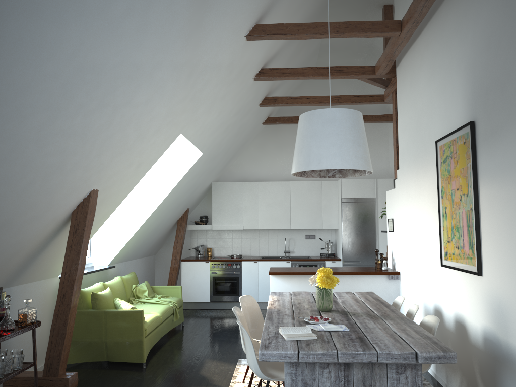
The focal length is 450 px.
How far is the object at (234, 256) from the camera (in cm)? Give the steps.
Opposite edges: (226, 256), (242, 256)
Real span ≈ 30.4 cm
Apparent span = 242 − 226 = 16 px
Depth = focal length × real span ÷ apparent span = 450 × 30.4 ÷ 16 = 855.0 cm
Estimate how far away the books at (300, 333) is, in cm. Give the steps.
Opposite edges: (282, 336), (315, 334)
Real span ≈ 22.1 cm
Apparent span = √((315 − 282)² + (336 − 334)²) = 33 px
Depth = focal length × real span ÷ apparent span = 450 × 22.1 ÷ 33 = 301.4 cm
